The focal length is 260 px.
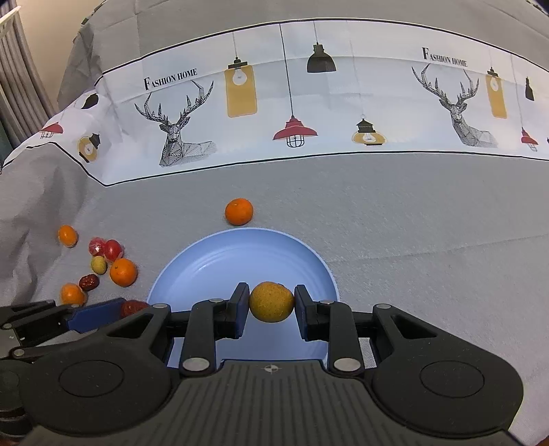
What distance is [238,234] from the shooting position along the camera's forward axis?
0.298m

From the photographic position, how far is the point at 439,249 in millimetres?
265

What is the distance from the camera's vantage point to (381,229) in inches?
11.84

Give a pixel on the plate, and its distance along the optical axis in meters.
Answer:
(213, 261), 0.297 meters

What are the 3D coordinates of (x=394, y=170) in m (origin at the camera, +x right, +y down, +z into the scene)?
(0.192, -0.096, 0.368)

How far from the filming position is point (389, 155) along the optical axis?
393 millimetres

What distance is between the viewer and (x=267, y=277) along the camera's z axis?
276 mm

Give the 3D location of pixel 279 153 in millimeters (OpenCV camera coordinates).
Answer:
(12, -135, 433)

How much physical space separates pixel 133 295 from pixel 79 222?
0.251m

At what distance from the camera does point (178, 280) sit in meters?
0.280

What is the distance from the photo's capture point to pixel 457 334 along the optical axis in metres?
0.196

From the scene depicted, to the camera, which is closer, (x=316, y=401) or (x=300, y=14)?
(x=316, y=401)

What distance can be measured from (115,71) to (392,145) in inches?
24.59

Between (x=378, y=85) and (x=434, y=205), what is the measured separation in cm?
28.0

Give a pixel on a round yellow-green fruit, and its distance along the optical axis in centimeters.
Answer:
(271, 302), 12.2 centimeters

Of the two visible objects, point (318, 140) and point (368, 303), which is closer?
point (368, 303)

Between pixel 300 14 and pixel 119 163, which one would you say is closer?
pixel 300 14

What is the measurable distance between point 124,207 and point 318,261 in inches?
14.04

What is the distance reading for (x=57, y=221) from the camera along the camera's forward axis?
0.356 m
